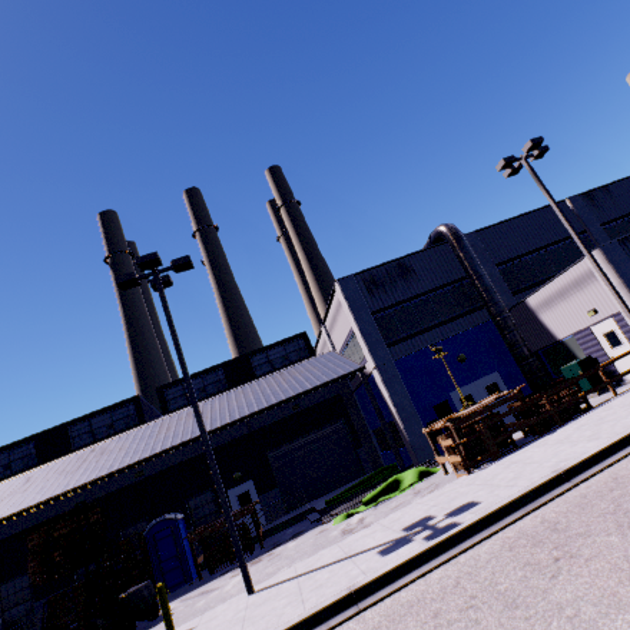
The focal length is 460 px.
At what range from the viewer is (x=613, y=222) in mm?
27341

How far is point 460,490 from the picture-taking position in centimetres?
1320

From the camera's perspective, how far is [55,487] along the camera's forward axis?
75.7 ft

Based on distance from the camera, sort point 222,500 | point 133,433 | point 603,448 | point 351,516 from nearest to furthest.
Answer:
point 603,448 → point 222,500 → point 351,516 → point 133,433

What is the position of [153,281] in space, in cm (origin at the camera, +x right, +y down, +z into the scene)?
(-551, -124, 1617)

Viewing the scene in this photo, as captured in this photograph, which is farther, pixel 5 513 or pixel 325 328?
pixel 325 328

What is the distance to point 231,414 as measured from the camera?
80.6 ft

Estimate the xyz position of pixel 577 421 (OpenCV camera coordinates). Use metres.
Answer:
(8.50, 3.38, 14.80)

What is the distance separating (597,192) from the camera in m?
28.0

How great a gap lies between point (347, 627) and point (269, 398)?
16.8m

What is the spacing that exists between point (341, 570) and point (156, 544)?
14.0m

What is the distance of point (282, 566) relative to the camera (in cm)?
1568

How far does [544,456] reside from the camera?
485 inches

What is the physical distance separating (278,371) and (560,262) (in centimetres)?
1862

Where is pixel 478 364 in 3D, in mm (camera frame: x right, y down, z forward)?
(8587, 2482, 23841)

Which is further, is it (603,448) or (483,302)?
(483,302)

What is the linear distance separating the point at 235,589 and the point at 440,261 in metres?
18.0

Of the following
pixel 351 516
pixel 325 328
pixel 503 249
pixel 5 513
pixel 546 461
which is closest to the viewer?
pixel 546 461

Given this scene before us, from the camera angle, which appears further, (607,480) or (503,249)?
(503,249)

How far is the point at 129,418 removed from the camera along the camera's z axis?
31921 millimetres

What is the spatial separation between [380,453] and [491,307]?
12.0m

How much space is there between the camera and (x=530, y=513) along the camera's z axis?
30.8 feet

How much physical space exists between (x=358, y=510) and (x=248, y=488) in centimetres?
1164
